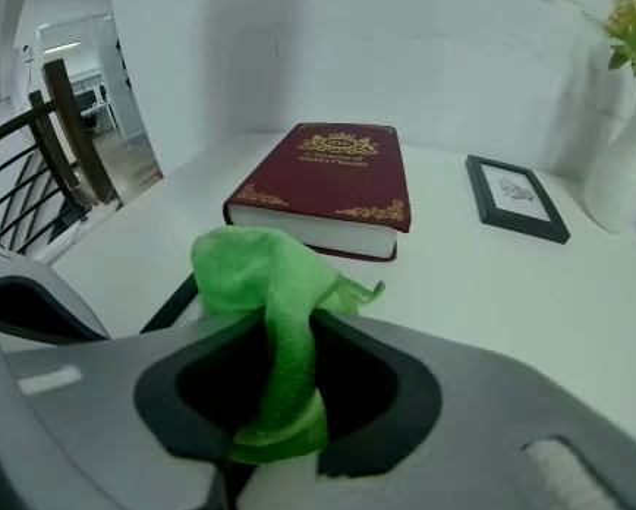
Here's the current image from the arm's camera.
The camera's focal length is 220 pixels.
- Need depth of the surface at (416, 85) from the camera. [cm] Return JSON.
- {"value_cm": 26.9}
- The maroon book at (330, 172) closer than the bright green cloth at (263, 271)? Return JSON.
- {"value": false}
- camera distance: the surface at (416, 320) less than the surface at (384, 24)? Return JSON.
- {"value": true}
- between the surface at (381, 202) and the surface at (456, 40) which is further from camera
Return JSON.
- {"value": "surface at (456, 40)"}
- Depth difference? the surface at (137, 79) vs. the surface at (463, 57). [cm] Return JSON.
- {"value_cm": 16.6}
